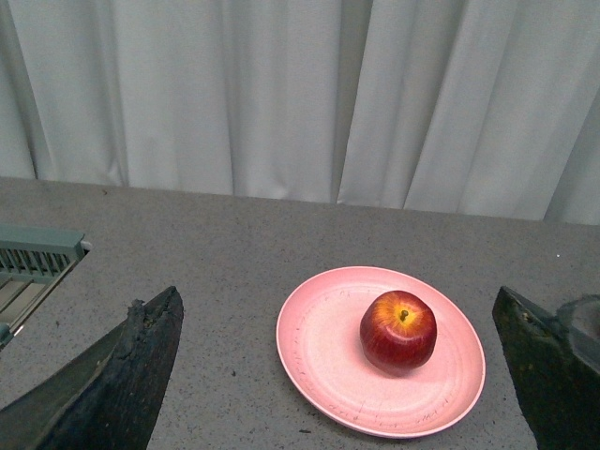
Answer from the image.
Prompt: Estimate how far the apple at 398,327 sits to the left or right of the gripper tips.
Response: right 8.9 cm

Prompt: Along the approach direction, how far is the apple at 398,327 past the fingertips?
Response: ~19.2 cm

